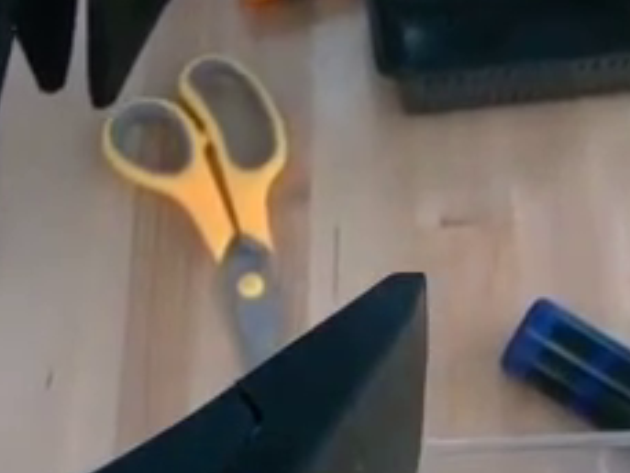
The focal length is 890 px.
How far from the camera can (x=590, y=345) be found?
0.33 meters

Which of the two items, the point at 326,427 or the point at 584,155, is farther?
the point at 584,155

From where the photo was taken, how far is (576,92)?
1.333 feet

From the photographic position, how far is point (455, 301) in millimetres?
378

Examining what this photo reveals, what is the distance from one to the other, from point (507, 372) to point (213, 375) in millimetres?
116

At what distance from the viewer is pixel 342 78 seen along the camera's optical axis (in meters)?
0.43

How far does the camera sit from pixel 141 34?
379 millimetres

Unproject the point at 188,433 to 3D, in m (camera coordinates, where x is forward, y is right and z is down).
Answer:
(0.072, -0.009, 0.015)

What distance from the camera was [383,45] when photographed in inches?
14.80

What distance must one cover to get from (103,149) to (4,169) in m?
0.04

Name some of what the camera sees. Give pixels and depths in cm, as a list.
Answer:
- dark purple-blue tube [603, 364]: 33.0 cm

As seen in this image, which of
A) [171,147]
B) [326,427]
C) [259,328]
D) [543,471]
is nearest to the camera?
[326,427]

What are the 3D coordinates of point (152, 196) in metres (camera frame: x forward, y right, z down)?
(0.413, -0.067, -0.018)

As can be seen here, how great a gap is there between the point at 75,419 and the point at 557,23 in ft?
0.92

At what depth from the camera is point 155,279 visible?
39.6cm

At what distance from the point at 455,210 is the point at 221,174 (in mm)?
104

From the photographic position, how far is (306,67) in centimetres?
43.9

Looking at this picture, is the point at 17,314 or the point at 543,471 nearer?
the point at 543,471
